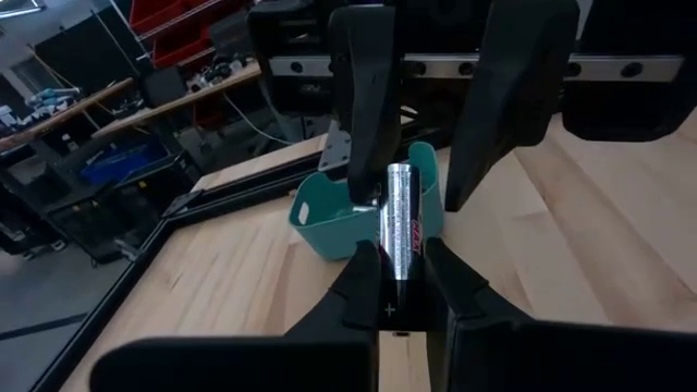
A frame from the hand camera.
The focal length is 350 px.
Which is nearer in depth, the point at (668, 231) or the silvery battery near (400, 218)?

The silvery battery near (400, 218), by the look of it.

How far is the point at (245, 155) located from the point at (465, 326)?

That's roughly 3.32 m.

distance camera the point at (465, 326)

Looks like 0.06 m.

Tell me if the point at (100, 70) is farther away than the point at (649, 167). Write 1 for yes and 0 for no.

1

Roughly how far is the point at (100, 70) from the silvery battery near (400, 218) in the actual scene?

Looks like 4.71 m.

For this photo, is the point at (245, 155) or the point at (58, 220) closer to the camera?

The point at (58, 220).

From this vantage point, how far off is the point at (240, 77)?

It's 2.35 m away.

